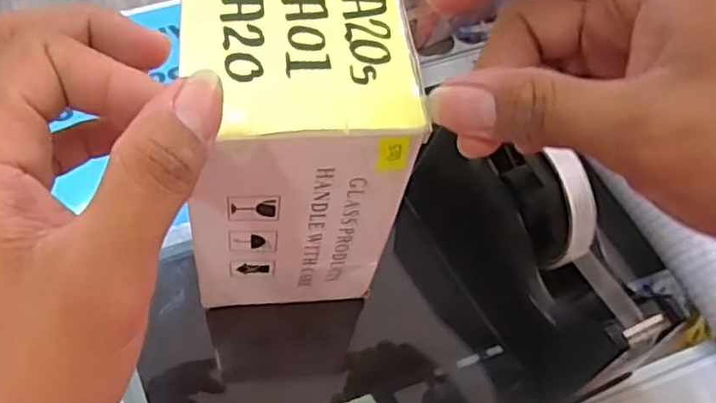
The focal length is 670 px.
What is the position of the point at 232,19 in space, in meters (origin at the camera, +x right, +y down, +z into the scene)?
(-0.053, -0.077, 0.273)

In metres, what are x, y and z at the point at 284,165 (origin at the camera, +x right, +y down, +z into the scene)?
(-0.030, -0.015, 0.266)

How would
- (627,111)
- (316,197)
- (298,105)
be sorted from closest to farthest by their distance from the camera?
(627,111)
(298,105)
(316,197)

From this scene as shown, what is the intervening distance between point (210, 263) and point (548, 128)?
0.192m

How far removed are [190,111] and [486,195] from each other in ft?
0.746

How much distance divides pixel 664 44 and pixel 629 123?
27 mm

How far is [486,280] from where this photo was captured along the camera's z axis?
39.9cm

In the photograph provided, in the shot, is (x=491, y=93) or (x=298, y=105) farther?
(x=298, y=105)

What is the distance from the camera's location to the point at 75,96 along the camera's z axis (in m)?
0.183

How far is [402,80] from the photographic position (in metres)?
0.269

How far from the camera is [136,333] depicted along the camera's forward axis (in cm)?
16.8

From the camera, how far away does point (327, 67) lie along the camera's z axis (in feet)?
0.880

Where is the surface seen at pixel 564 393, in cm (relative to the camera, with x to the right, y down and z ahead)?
(11.0, 10.3, 38.0)

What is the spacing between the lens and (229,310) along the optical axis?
1.318ft

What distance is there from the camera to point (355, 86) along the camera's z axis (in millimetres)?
265

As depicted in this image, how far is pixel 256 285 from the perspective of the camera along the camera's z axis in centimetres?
36.2

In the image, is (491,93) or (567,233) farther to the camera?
(567,233)

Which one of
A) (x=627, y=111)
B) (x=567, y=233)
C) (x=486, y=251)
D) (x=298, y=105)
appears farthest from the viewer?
(x=486, y=251)

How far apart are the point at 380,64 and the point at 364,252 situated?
0.105 m

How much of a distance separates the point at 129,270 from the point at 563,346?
0.904ft

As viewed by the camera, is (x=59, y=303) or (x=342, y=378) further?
(x=342, y=378)

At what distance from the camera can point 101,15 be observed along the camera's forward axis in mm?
203
